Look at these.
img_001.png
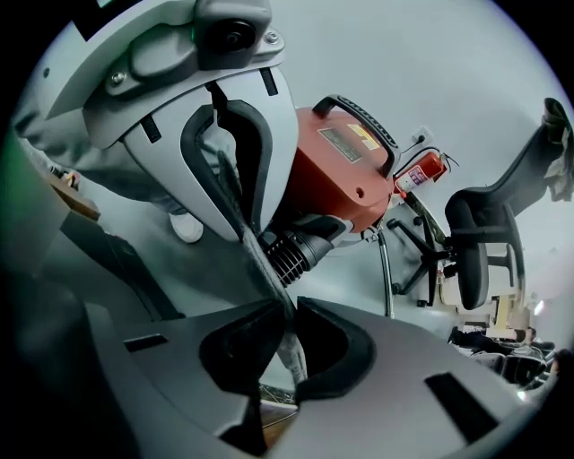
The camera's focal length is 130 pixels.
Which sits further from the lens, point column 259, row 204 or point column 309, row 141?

point column 309, row 141

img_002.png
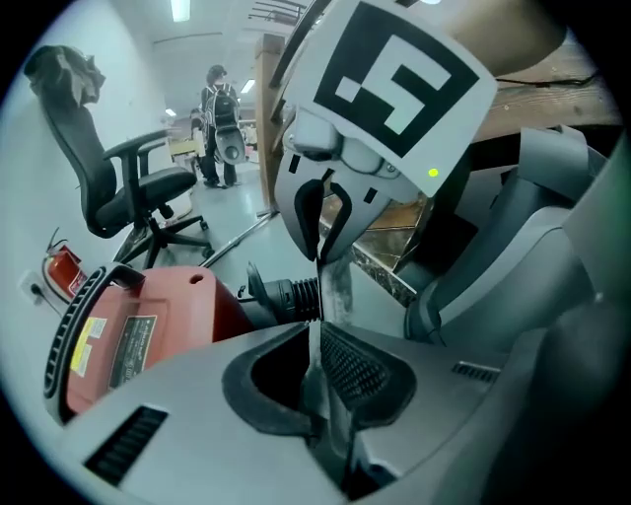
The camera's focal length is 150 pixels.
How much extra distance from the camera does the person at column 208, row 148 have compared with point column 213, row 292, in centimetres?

131.3

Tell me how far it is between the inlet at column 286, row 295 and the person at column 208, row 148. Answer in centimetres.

221.3

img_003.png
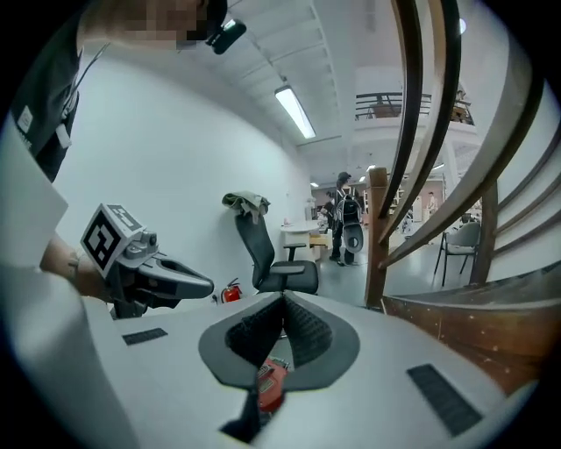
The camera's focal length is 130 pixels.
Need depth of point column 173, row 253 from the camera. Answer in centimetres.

73.1

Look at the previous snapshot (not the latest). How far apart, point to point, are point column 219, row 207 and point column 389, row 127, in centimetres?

156.7

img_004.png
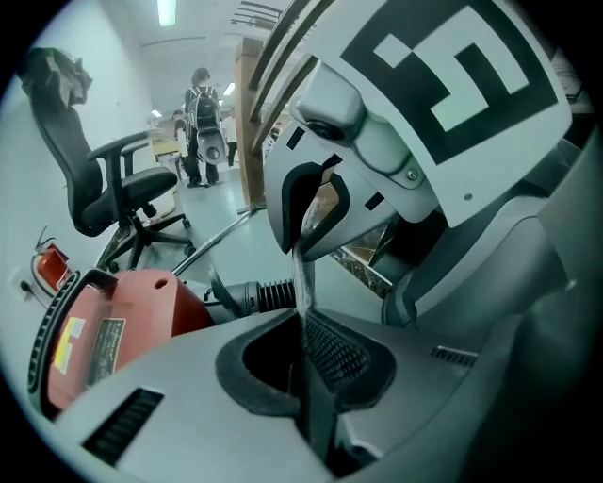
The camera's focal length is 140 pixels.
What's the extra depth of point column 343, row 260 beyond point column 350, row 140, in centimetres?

63.1

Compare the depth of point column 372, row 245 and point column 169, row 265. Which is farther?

point column 169, row 265

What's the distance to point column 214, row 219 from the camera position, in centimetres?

104.8

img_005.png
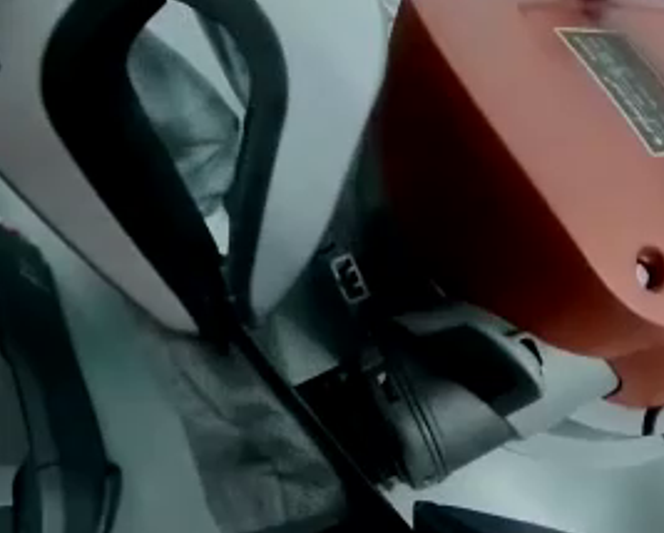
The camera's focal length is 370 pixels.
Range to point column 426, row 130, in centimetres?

11.6

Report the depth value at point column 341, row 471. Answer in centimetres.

11.1

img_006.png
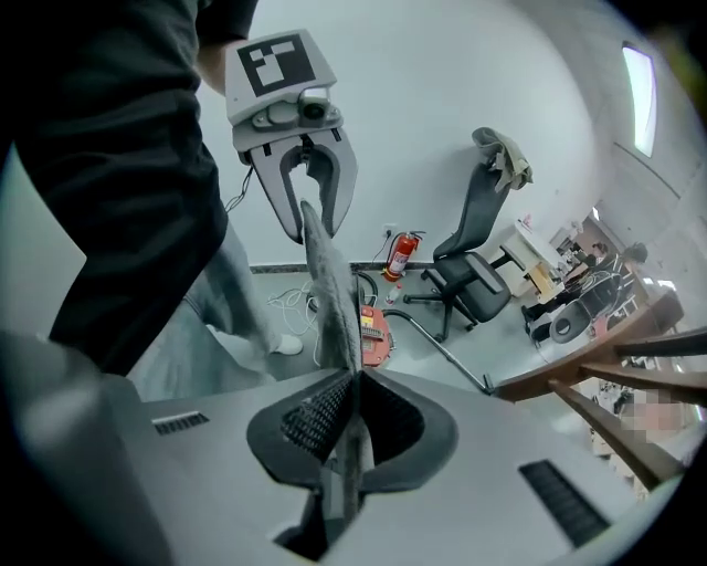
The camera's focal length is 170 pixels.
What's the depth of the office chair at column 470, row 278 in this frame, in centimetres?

78.0

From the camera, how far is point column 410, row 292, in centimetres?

140.4

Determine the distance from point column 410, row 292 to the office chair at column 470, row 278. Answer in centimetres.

64.6

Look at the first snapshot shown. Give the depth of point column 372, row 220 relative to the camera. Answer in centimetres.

17.7

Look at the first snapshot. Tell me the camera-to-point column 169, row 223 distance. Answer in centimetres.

46.3

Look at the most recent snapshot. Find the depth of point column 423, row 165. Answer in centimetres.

81.3

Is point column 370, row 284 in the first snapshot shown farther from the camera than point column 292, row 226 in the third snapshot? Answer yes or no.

No.

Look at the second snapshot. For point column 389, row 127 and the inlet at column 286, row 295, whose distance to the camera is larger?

inlet at column 286, row 295

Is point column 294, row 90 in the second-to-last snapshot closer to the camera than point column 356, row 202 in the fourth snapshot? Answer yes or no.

Yes.

